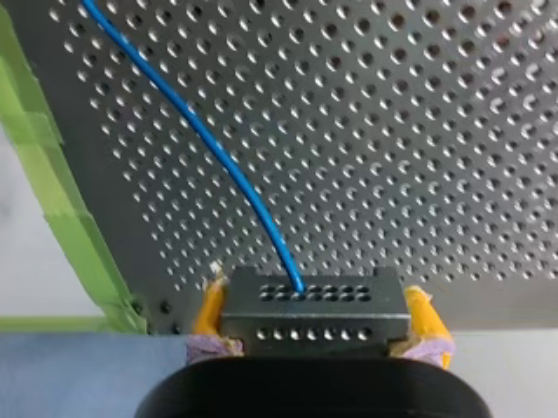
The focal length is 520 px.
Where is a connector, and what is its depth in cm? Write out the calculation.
Position in the image: (313, 307)
Opposite edges: (222, 310), (407, 313)
Size in the image = sqrt((407 - 222)^2 + (313 - 310)^2) = 185 px
Real size ≈ 4.2 cm
Distance = focal length * real size / size in the image = 520 * 4.2 / 185 = 11.8 cm
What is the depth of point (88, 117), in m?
0.377
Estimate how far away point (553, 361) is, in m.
0.494
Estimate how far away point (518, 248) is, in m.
0.411
